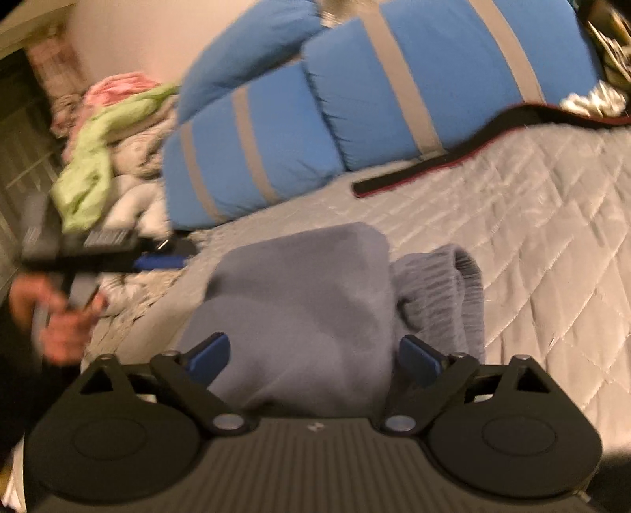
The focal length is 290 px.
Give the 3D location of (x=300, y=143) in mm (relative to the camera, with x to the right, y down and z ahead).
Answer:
(-28, -263, 599)

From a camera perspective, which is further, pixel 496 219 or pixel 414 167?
pixel 414 167

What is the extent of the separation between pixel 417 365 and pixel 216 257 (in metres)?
0.62

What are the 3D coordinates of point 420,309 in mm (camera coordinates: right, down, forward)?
(69, 29, 181)

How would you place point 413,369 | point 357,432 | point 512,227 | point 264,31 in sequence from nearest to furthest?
point 357,432 < point 413,369 < point 512,227 < point 264,31

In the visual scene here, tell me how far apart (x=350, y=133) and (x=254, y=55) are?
371mm

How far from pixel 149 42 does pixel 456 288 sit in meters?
1.43

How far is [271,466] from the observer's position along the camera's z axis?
4.4cm

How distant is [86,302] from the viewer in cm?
21.2

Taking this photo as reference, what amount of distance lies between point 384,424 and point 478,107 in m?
0.51

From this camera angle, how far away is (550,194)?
235 mm

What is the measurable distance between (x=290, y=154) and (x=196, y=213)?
35.7 centimetres

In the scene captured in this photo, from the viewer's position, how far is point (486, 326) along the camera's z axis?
18.7cm

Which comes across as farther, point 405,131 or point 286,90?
point 286,90

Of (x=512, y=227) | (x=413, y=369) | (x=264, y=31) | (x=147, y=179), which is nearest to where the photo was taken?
(x=413, y=369)

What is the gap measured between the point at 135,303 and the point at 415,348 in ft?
2.56

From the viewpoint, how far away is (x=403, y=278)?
201mm

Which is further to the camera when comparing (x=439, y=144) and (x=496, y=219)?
(x=439, y=144)

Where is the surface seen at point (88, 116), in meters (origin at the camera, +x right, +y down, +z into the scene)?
(-0.834, -0.550, 0.744)

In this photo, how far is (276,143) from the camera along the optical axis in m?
0.62

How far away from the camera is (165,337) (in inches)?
18.45

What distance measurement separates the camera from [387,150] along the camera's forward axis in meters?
0.52

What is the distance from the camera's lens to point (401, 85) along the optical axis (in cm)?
43.4
